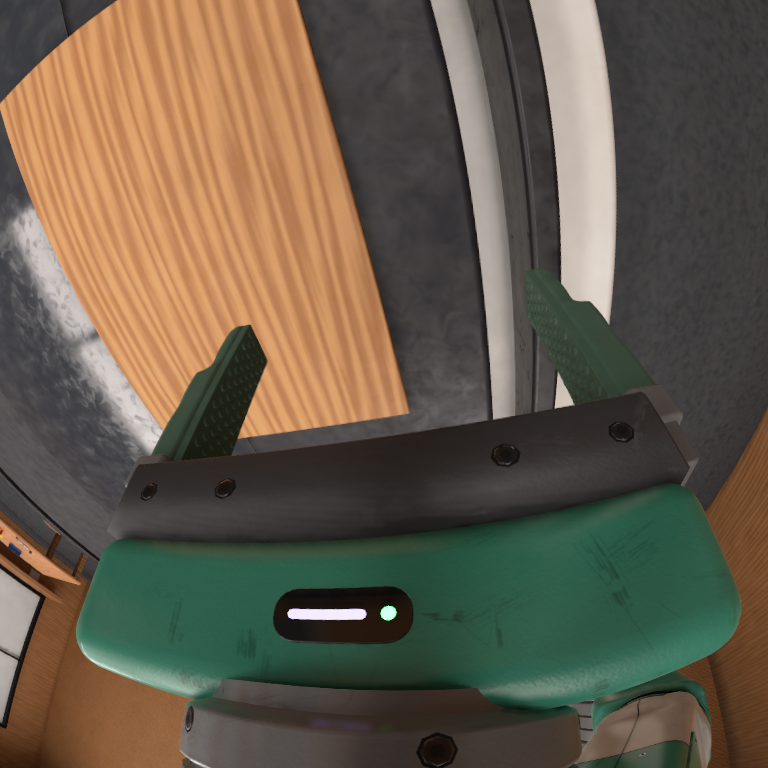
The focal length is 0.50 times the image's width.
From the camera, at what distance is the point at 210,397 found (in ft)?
0.382

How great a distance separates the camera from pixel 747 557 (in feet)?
6.523

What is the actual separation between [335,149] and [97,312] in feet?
1.559

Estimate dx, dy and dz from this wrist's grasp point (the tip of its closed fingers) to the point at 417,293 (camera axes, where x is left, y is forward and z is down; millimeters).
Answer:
(-46, 381, -100)

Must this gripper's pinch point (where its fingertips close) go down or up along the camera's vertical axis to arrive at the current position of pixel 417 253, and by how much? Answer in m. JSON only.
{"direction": "up", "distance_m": 0.147}

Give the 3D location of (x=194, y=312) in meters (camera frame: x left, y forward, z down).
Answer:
(0.287, 0.532, -0.108)

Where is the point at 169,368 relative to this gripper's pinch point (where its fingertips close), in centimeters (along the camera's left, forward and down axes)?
(37.2, 45.0, 0.0)

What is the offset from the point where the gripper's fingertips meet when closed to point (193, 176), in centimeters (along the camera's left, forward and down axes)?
(24.5, 25.4, -23.9)

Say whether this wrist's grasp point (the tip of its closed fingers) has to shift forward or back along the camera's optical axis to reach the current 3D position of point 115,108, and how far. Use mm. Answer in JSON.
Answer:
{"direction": "forward", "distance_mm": 179}

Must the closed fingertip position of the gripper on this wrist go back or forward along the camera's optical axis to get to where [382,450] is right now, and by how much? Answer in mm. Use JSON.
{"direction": "back", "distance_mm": 84}

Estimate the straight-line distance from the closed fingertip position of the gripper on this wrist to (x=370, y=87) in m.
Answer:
0.379

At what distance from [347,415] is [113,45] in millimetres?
686

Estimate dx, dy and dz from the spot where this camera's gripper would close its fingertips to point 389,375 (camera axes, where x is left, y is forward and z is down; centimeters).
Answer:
(-0.7, 45.3, 1.3)

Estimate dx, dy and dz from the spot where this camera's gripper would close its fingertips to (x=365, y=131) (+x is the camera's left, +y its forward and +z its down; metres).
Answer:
(0.023, 0.243, -0.274)

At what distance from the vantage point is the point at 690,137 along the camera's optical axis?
3.139ft

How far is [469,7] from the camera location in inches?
14.88

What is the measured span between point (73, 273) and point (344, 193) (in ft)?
1.540

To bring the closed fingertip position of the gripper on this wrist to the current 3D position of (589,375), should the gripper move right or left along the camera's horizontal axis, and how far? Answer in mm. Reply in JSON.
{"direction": "right", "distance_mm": 52}

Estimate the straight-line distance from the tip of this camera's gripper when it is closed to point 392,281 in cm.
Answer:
38.8

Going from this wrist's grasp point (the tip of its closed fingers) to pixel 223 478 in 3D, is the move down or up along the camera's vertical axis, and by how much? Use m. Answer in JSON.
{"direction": "down", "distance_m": 0.045}
